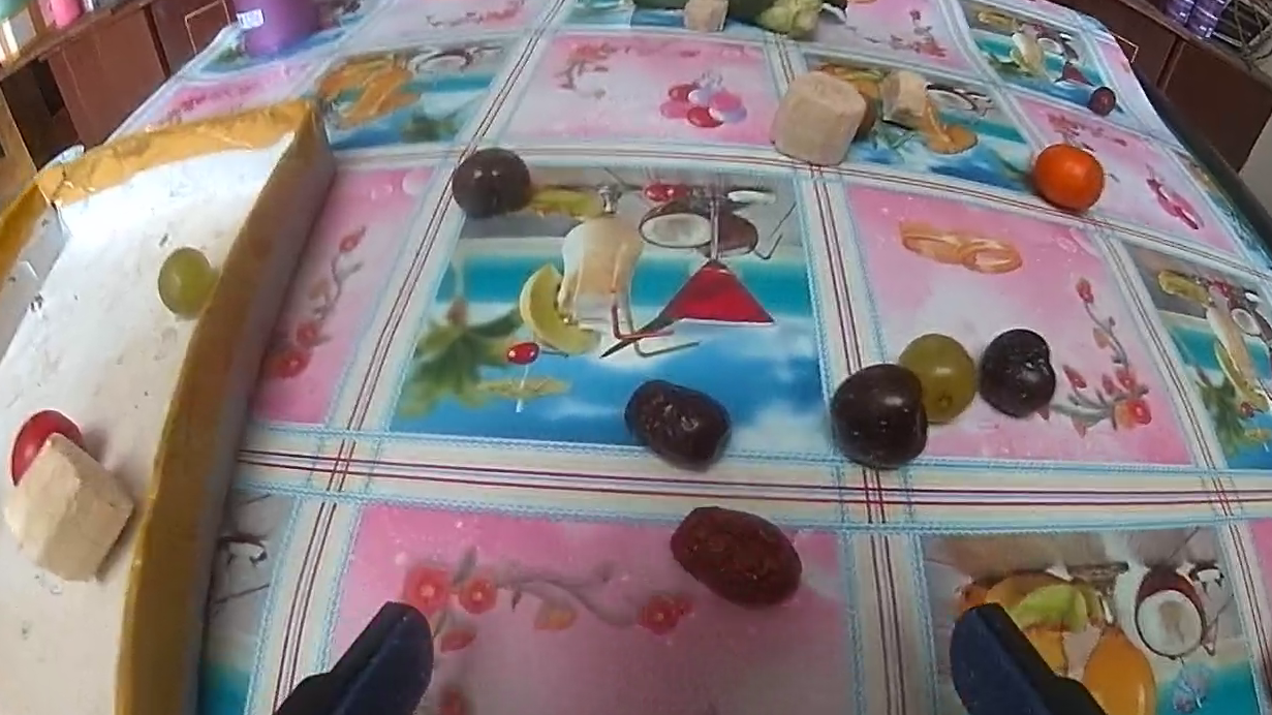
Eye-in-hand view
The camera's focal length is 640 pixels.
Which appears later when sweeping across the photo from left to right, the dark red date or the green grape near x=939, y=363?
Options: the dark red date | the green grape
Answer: the green grape
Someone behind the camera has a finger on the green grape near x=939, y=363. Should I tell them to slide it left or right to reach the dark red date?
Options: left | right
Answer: left
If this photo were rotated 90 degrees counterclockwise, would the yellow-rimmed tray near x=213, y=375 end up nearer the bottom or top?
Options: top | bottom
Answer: bottom
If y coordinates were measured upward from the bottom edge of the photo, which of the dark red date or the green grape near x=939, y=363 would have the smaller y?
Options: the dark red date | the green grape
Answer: the dark red date
